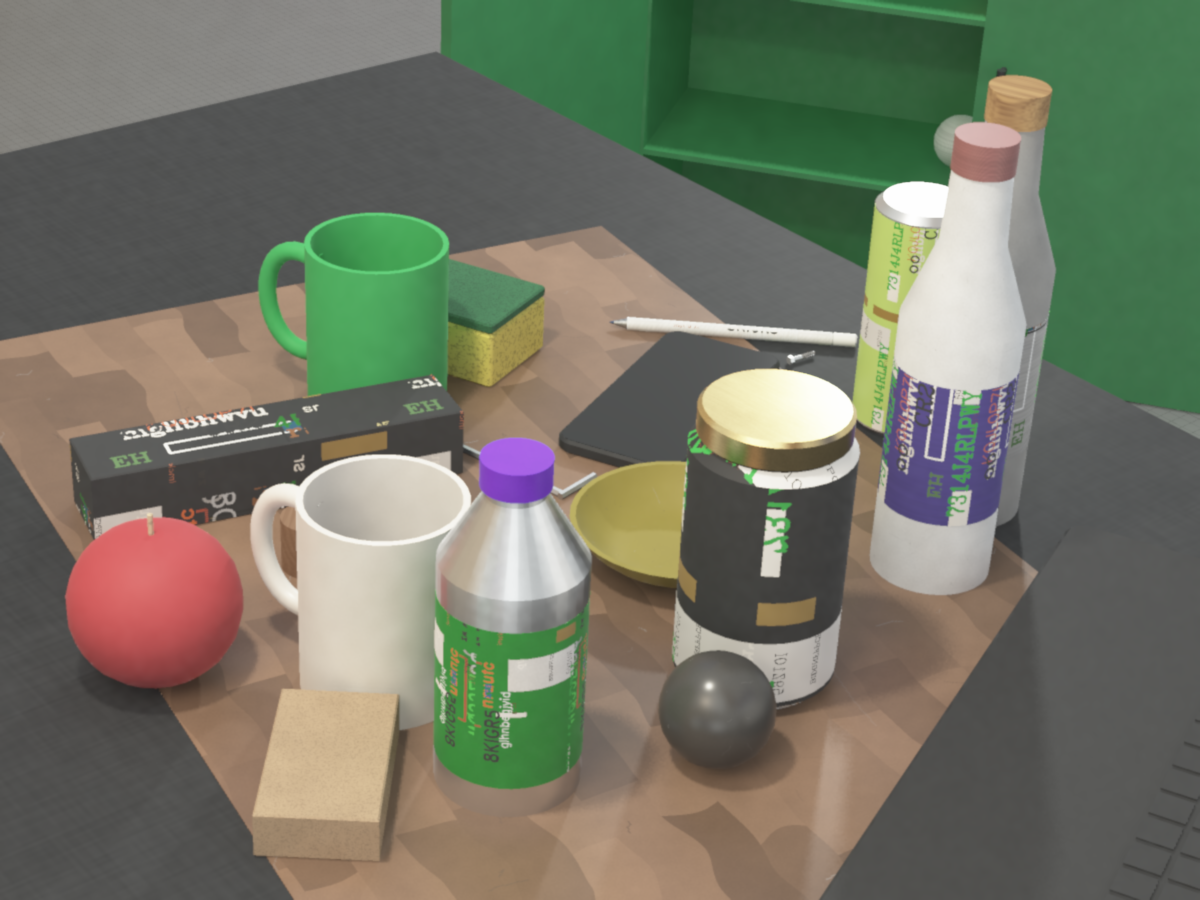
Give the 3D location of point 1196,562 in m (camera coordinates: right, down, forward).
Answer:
(0.298, 0.056, 1.157)

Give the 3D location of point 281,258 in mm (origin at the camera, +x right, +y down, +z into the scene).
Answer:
(-173, -104, 1257)

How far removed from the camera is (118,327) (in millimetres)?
1349

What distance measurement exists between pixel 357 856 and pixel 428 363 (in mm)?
359

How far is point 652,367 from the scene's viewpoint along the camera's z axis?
4.325 ft

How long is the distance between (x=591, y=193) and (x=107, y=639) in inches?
24.87

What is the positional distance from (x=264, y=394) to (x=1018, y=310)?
435 millimetres

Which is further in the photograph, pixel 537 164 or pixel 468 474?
pixel 537 164

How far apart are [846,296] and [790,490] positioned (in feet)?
1.513

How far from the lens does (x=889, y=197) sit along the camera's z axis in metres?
1.229

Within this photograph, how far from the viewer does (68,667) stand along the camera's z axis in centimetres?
105.8

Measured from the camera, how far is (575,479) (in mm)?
1223

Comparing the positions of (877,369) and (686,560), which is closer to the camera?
(686,560)

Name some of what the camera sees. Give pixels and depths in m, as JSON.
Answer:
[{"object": "phone", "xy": [656, 401], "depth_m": 1.284}, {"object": "pen", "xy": [738, 331], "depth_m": 1.368}]

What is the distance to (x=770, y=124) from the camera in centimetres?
300.3

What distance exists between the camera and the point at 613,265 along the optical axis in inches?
57.14

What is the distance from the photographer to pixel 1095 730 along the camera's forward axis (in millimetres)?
1032

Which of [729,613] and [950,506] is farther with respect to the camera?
[950,506]
